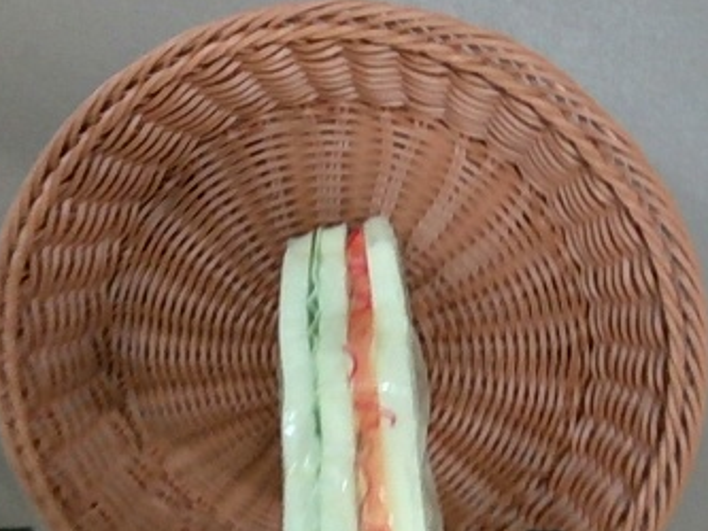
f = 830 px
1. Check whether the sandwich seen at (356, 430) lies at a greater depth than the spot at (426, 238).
No
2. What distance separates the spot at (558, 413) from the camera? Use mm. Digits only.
370
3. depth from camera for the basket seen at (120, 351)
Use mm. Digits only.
385
